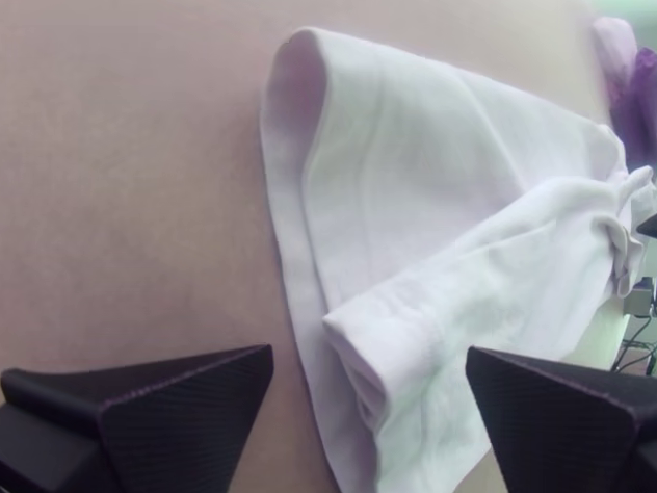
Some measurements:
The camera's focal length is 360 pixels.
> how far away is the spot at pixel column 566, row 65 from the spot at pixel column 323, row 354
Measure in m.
I'd say 0.408 m.
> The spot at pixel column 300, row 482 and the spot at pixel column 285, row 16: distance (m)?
Best guess: 0.181 m.
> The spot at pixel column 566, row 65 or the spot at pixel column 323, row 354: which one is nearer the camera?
Should be the spot at pixel column 323, row 354.
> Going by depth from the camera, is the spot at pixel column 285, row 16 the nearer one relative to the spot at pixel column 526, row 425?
no
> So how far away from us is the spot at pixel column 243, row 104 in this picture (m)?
The depth is 0.109 m.
